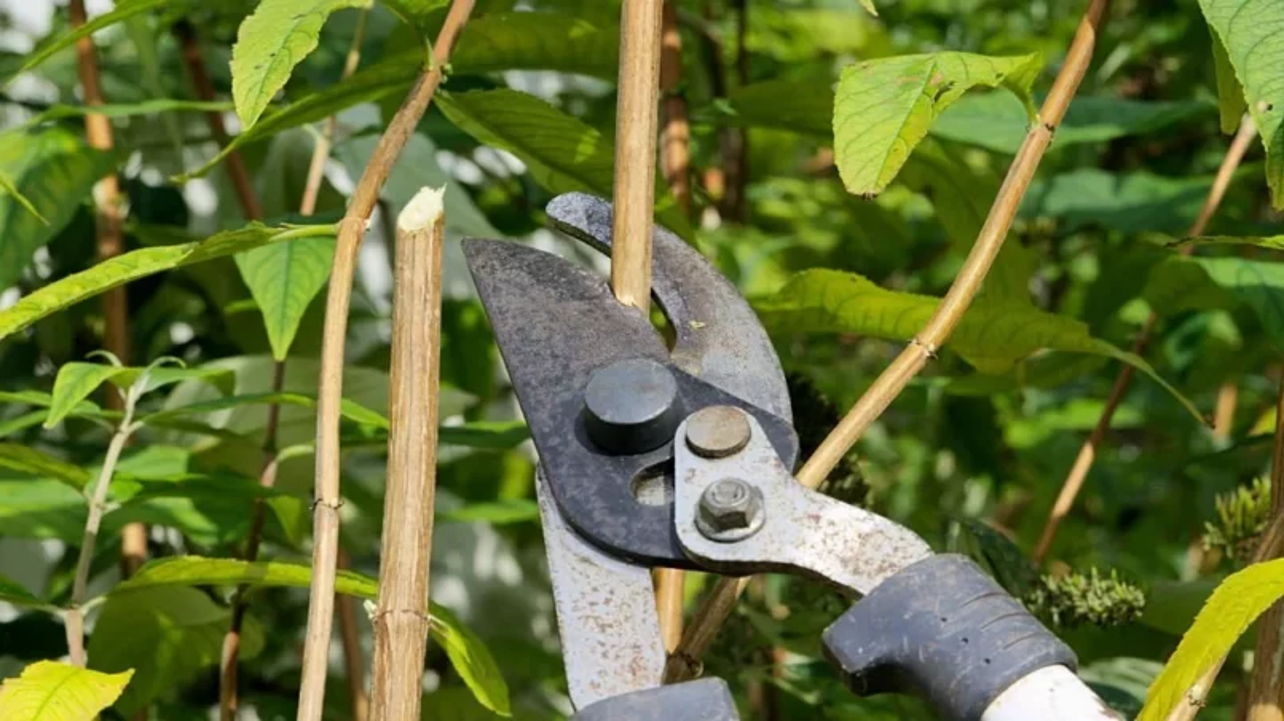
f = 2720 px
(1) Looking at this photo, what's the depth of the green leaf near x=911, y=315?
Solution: about 764 millimetres
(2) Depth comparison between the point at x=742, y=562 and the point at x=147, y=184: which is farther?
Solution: the point at x=147, y=184
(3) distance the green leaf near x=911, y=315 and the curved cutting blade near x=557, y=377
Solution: about 148 millimetres
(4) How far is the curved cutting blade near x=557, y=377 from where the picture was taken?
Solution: about 652 millimetres
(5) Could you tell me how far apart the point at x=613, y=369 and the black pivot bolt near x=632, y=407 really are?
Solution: about 12 millimetres
